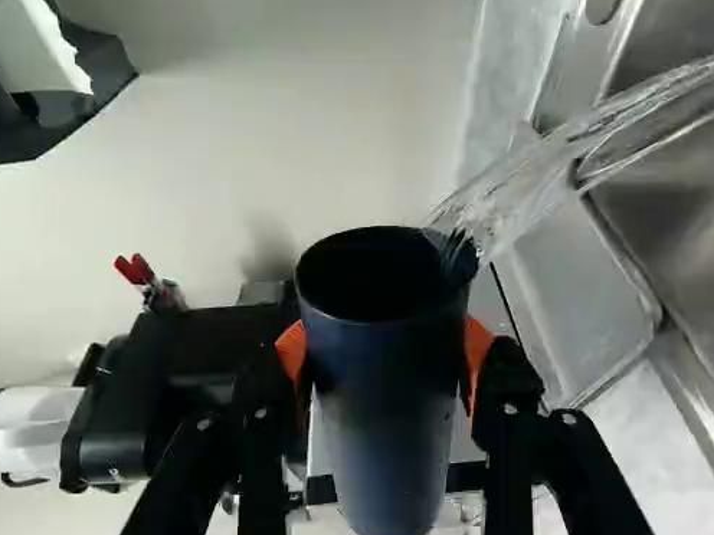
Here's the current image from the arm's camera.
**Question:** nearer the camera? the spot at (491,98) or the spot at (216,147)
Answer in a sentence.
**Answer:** It looks like the spot at (491,98) is nearer.

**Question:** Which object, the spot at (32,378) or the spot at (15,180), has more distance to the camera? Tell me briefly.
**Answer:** Farther: the spot at (32,378)

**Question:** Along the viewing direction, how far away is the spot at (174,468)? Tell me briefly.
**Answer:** About 11.0cm.

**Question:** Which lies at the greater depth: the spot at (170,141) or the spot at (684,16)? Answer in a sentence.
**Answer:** The spot at (170,141) sits farther back.

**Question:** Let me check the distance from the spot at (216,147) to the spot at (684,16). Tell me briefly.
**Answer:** About 56.2cm.

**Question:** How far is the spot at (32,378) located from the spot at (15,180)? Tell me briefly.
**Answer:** About 83.3cm apart.

